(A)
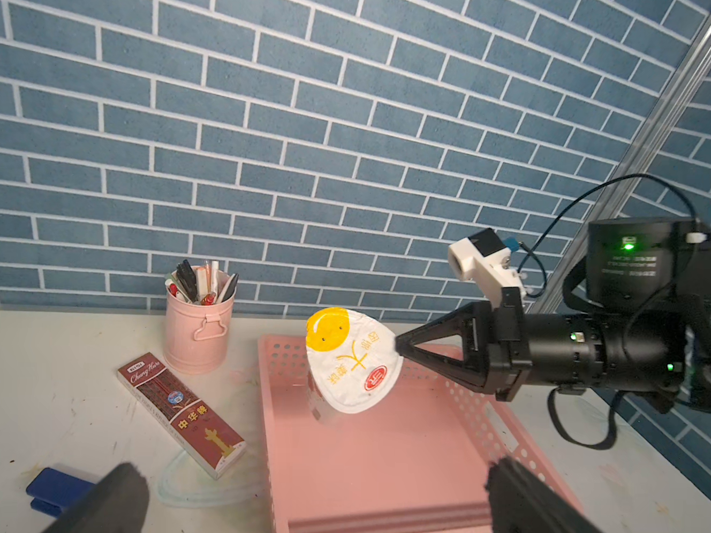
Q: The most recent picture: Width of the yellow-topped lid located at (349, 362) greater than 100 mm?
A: no
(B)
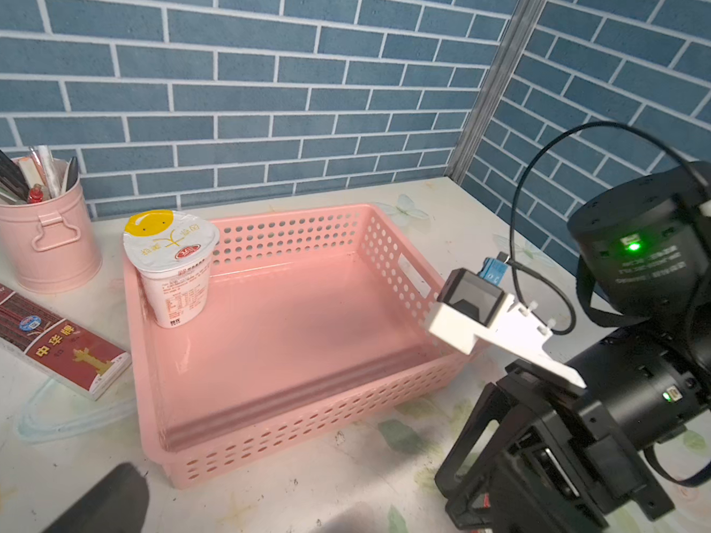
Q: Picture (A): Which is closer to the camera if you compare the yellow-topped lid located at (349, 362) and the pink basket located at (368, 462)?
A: the yellow-topped lid
